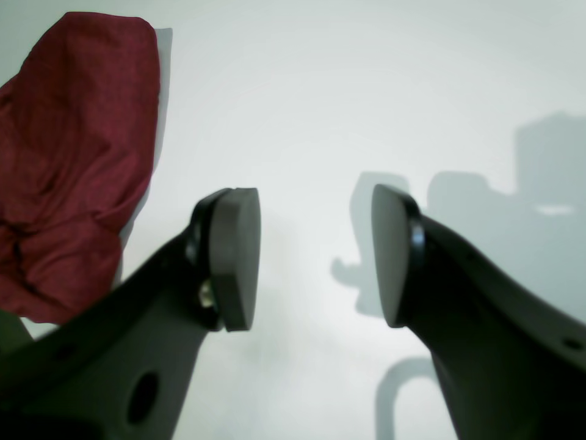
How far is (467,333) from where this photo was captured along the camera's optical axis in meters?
0.068

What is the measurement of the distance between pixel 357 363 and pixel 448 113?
19.4 centimetres

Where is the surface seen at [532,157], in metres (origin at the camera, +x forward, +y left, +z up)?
(0.216, -0.161, 0.042)

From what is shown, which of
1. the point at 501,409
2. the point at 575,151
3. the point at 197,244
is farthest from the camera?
the point at 575,151

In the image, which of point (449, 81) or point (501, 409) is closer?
point (501, 409)

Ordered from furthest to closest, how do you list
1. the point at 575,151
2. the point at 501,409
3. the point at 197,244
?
the point at 575,151 → the point at 197,244 → the point at 501,409

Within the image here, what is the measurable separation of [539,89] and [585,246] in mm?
108

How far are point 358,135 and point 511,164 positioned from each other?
4.28 inches

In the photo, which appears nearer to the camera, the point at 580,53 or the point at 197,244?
the point at 197,244

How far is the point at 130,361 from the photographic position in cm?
6.3

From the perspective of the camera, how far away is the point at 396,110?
249mm

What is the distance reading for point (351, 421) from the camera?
9.53 inches

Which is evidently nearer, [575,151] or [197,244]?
[197,244]

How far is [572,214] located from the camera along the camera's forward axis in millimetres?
206

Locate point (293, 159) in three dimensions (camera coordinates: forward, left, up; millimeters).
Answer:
(275, -1, 50)

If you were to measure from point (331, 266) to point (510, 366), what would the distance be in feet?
0.658

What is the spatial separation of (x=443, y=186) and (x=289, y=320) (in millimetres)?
155

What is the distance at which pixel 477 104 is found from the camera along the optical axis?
0.230m

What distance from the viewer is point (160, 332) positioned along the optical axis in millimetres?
72

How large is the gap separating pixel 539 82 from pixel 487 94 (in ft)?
0.108

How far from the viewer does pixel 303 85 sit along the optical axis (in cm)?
27.6

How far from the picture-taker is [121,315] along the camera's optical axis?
66 mm

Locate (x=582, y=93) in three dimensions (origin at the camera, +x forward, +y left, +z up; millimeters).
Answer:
(208, -190, 83)
